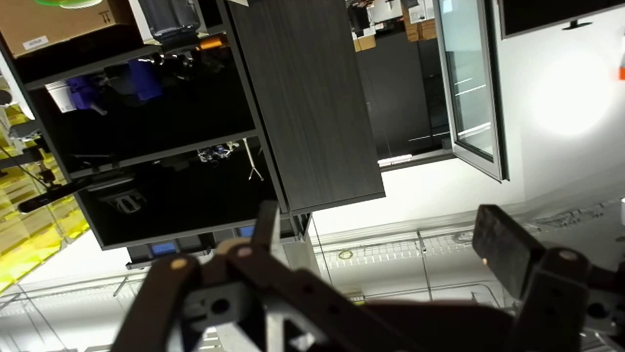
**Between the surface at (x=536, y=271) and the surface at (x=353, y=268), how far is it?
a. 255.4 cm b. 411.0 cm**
b. 411.0 cm

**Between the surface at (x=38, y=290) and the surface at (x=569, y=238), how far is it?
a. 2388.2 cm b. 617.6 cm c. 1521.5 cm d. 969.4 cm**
b. 617.6 cm

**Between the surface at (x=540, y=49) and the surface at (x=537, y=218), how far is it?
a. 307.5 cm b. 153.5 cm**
b. 153.5 cm

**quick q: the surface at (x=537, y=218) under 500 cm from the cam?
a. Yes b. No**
a. Yes

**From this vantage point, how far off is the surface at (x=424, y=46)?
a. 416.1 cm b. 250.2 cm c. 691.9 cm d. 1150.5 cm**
a. 416.1 cm

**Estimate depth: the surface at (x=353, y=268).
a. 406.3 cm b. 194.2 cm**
a. 406.3 cm

